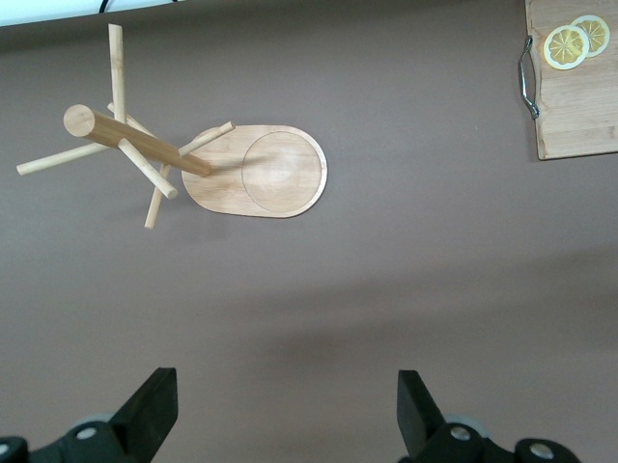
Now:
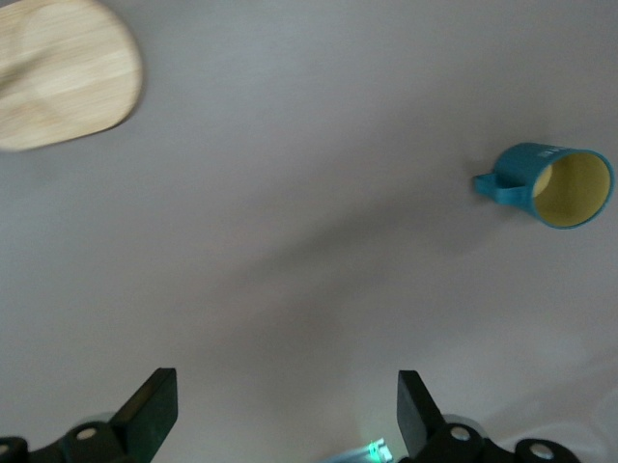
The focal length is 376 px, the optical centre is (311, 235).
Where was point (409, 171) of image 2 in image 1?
[492, 321]
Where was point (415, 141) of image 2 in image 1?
[503, 299]
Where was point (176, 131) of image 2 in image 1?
[329, 235]
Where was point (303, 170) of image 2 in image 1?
[412, 294]
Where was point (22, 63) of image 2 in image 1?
[247, 158]
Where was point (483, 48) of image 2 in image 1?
[568, 250]
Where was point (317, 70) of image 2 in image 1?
[446, 228]
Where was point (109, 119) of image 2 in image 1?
[287, 211]
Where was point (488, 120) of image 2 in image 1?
[561, 301]
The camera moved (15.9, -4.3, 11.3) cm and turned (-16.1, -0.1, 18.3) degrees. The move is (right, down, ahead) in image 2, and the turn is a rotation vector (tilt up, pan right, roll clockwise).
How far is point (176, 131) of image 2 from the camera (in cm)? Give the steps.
Same point in image 1: (329, 235)
Lens distortion: small
Without the rotation = (329, 235) rotated by (16.1, 0.1, -18.3) degrees = (312, 122)
Parallax in x = 312 - 176 = 136 px
Pixels from centre = 312 - 311 = 1 px
Depth = (focal length * move right - pixels from centre * move ahead) / parallax = (376 * 15.9 - 1 * 11.3) / 136 = (5978.4 - 11.3) / 136 = 5967.1 / 136 = 43.9 cm
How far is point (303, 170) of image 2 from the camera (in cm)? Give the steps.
Same point in image 1: (412, 294)
Lens distortion: small
Without the rotation = (412, 294) rotated by (16.1, 0.1, -18.3) degrees = (410, 154)
Parallax in x = 410 - 303 = 107 px
Pixels from centre = 410 - 311 = 99 px
Depth = (focal length * move right - pixels from centre * move ahead) / parallax = (376 * 15.9 - 99 * 11.3) / 107 = (5978.4 - 1118.7) / 107 = 4859.7 / 107 = 45.4 cm
